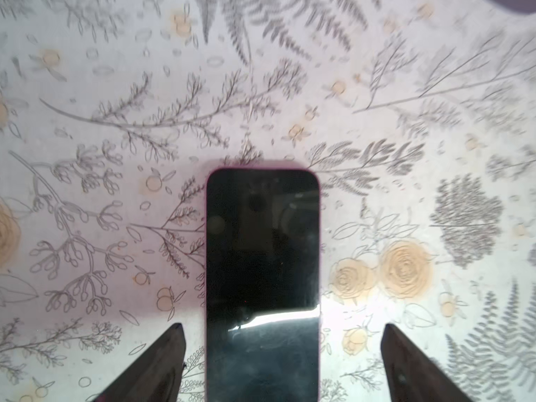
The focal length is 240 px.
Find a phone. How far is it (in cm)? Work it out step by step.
Pixel: (262, 315)
Edges: (206, 285), (318, 285)
Apparent size = 318 - 206 = 112 px
Physical size ≈ 6.9 cm
Distance = focal length · physical size / apparent size = 240 · 6.9 / 112 = 14.8 cm
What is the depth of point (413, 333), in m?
0.17
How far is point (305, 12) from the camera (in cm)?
16.1
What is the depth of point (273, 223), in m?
0.15
